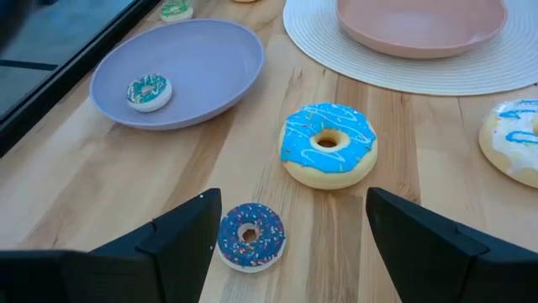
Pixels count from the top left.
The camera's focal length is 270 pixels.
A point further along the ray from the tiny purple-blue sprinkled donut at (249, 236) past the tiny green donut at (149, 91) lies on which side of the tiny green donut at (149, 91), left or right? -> left
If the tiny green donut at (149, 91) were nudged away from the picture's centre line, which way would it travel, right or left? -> left
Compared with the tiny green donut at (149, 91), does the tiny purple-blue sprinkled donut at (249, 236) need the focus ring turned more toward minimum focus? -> yes
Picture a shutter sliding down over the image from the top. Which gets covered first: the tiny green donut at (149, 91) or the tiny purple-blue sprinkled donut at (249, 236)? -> the tiny green donut
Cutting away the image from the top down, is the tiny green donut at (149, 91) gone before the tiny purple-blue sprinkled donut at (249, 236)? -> yes
